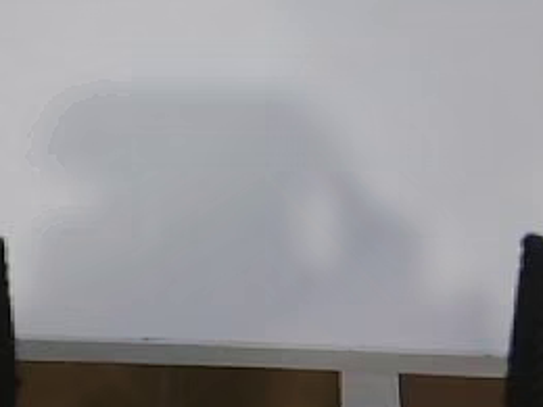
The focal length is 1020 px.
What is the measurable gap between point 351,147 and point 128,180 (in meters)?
0.083

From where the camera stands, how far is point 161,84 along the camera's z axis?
38.5cm

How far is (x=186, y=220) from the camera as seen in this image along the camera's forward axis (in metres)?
0.359

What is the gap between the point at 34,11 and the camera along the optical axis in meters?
0.395

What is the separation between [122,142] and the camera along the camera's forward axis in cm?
37.1

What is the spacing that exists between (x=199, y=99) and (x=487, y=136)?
110 mm

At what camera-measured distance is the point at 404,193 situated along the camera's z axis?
0.371 metres

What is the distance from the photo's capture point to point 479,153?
382 millimetres

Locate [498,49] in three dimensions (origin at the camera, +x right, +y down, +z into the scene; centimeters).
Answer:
(9.1, -6.2, 40.6)

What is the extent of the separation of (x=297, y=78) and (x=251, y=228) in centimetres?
6.7

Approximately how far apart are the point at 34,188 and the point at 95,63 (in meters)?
0.057

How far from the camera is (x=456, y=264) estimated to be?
14.14 inches

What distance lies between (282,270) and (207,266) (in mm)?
26

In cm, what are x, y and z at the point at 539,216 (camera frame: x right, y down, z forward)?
(9.7, 0.4, 37.2)

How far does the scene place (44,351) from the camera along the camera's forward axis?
341 mm

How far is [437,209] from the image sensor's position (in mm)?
369

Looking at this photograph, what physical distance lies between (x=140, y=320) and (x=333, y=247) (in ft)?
0.231

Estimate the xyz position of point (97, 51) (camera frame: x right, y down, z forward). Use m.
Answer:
(-0.067, -0.058, 0.389)
